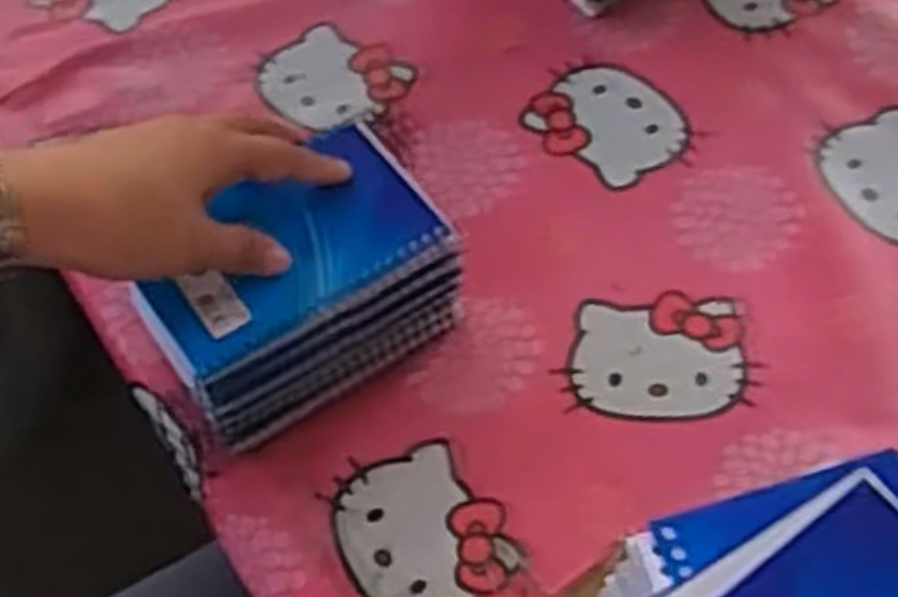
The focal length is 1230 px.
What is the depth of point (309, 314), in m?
0.534
